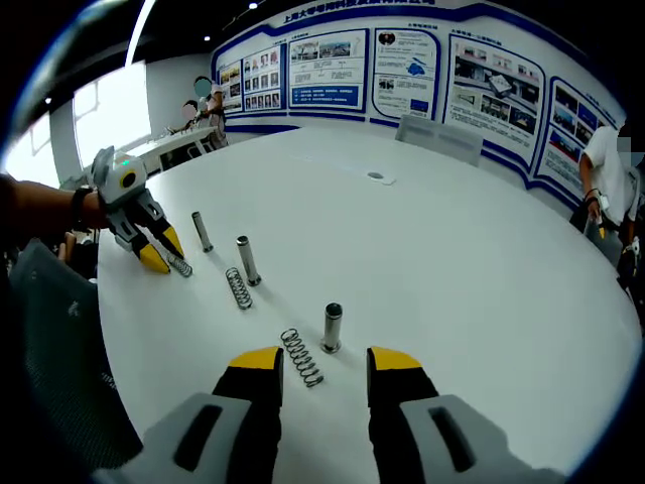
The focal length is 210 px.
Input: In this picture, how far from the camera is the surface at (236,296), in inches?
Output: About 8.0 inches.
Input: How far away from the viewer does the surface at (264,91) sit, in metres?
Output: About 2.456 metres.
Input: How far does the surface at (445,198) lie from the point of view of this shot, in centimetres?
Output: About 41.4 centimetres.
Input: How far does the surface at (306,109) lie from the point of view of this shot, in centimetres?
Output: About 228.0 centimetres.
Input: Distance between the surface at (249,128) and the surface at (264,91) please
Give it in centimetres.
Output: About 78.8 centimetres.
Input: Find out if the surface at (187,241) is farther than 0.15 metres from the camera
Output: Yes.
